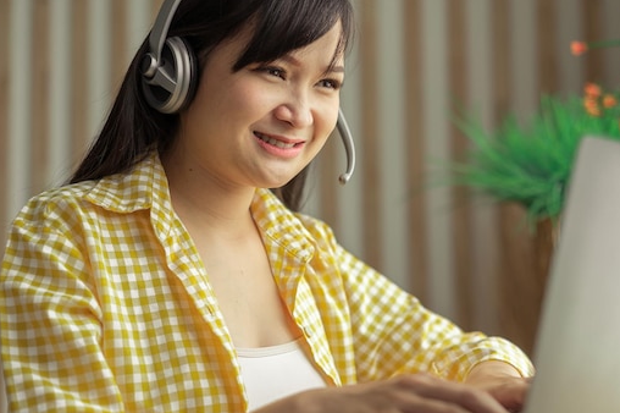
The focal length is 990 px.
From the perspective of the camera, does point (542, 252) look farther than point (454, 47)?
No

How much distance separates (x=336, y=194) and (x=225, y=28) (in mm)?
2316

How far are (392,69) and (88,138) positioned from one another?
3.90 ft

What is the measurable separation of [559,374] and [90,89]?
334cm

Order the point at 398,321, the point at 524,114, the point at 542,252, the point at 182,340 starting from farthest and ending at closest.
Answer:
1. the point at 524,114
2. the point at 542,252
3. the point at 398,321
4. the point at 182,340

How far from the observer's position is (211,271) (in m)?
1.30

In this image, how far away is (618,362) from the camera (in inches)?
28.9

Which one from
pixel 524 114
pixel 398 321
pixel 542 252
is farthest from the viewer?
pixel 524 114

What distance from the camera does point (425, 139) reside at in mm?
3459

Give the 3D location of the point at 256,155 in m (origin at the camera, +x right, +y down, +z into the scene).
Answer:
(-0.07, -0.06, 1.27)

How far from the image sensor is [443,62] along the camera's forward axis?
3.48m

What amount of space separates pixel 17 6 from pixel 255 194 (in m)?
2.76

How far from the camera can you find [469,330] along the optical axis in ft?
10.9

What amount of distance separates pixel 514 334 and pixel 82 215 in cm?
198

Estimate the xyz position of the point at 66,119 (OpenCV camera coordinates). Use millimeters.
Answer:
(-943, -338, 3858)

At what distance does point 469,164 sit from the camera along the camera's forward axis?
337 cm

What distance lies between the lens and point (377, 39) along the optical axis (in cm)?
352

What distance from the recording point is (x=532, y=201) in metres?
2.52

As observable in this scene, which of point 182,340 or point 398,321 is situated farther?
point 398,321

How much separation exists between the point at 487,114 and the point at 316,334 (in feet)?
7.24

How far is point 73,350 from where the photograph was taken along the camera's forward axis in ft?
3.43

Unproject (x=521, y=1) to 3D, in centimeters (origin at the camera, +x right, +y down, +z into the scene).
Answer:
(74, -72, 345)

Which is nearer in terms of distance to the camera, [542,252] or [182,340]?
[182,340]
